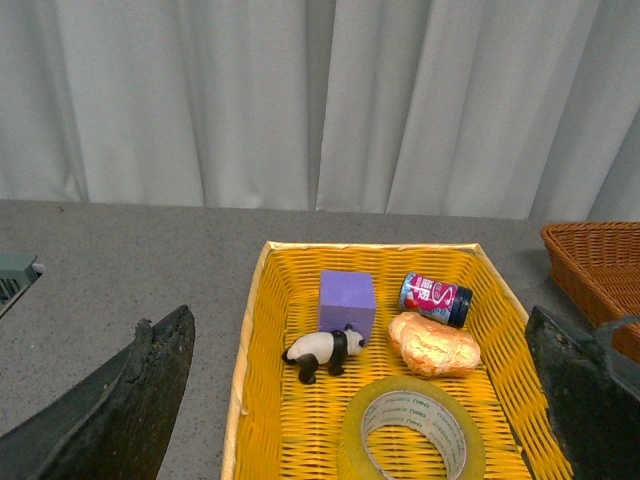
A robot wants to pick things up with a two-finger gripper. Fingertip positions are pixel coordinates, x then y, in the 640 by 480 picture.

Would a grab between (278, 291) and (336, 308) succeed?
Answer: No

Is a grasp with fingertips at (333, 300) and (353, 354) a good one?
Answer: No

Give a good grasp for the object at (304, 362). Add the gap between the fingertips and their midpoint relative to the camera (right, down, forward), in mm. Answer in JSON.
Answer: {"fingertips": [[307, 314], [379, 336]], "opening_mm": 81, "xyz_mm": [25, 86, 429]}

